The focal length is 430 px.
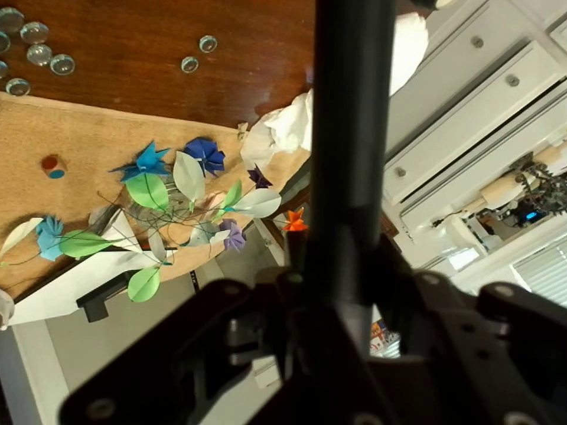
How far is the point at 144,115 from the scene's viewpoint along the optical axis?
487mm

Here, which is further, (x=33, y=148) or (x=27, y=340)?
(x=27, y=340)

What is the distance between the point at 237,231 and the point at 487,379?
0.644m

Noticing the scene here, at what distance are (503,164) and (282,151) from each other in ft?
3.561

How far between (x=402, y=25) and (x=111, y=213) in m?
0.452

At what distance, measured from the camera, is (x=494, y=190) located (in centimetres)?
158.6

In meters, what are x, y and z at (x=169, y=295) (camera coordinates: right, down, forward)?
(-0.610, 0.442, 2.274)

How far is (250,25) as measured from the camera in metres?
0.458

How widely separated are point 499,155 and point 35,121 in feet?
4.802

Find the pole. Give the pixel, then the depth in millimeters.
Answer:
(351, 130), 130 millimeters

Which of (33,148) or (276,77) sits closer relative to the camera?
(33,148)

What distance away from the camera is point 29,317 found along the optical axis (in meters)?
0.751

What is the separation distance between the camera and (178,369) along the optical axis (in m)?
0.090

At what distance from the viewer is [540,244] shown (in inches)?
69.93

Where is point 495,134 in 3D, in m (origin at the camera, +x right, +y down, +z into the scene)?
(0.707, -0.261, 1.503)

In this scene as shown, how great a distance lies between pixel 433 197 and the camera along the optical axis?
162.7cm

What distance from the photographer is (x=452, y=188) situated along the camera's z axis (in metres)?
1.597

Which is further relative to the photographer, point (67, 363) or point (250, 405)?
point (250, 405)
